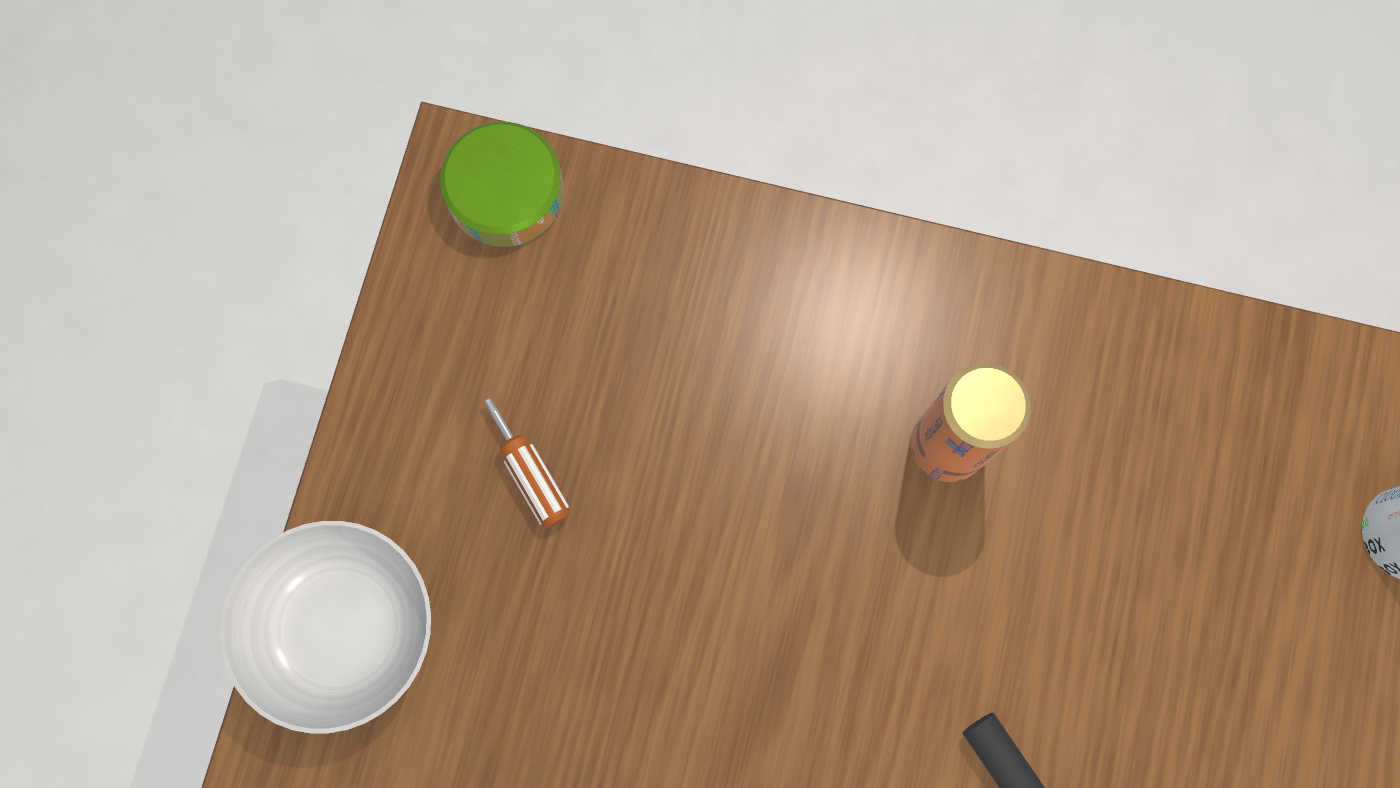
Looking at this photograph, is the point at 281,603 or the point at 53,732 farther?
the point at 53,732

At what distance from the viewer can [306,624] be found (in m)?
0.906

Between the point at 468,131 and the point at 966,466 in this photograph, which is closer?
the point at 966,466

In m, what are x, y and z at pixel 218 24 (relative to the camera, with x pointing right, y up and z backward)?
(-0.614, 0.471, -1.714)

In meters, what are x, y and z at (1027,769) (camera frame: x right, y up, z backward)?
(0.212, -0.243, -0.870)

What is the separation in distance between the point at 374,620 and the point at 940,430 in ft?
1.305

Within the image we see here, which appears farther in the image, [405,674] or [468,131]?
[468,131]

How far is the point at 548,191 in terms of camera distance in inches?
37.17

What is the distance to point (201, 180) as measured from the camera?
65.60 inches

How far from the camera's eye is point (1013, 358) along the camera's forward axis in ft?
3.133

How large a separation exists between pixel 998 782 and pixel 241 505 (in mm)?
1021

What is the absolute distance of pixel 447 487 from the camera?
93.2cm

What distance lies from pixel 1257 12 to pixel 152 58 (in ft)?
4.629

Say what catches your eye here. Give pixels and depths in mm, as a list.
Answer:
- bowl (325, 627): 906 mm

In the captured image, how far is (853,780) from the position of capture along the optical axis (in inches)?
35.02

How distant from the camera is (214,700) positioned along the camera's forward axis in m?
1.525

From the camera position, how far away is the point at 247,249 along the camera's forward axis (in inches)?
64.82

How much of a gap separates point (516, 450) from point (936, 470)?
0.285 meters
